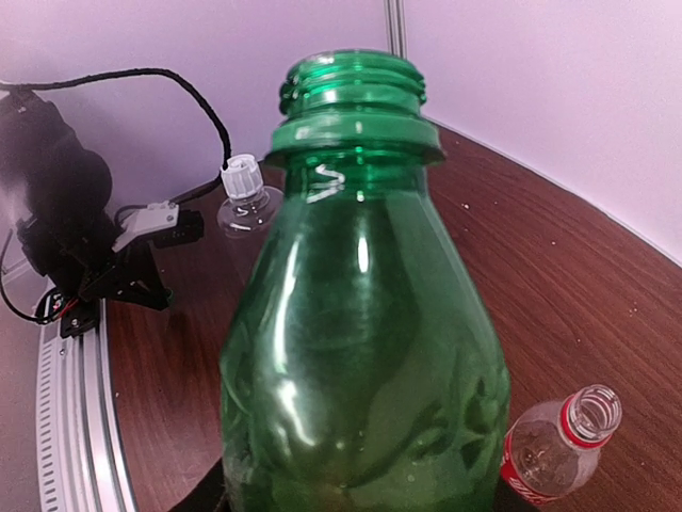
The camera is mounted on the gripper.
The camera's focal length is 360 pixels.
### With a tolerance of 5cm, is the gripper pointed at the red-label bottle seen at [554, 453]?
No.

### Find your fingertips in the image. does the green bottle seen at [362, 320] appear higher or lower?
Higher.

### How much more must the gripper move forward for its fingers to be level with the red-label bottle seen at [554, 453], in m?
0.029m.

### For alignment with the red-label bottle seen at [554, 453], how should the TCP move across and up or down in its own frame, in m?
0.105m to the right and 0.064m down.

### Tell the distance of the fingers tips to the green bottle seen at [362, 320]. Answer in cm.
5.7cm.

